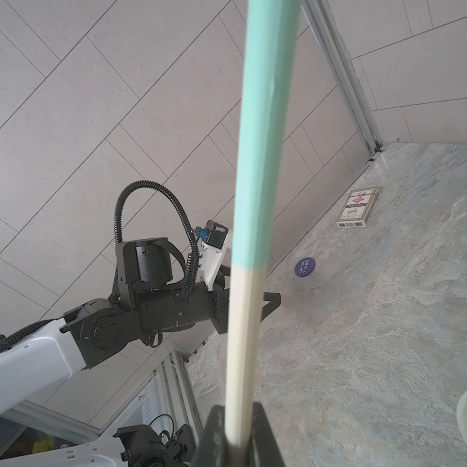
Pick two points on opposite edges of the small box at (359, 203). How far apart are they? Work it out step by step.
True size ≈ 9.8 cm
Edge pixels: (349, 227), (366, 188)
Size in pixels = √((366 - 349)² + (227 - 188)²) = 43 px
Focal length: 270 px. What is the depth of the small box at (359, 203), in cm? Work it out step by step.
Distance = focal length × true size / size in pixels = 270 × 9.8 / 43 = 61.5 cm
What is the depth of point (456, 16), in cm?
41.1
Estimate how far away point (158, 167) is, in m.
0.591
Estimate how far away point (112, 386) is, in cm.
71.8
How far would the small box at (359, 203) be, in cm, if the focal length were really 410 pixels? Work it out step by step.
Distance = focal length × true size / size in pixels = 410 × 9.8 / 43 = 93.4 cm
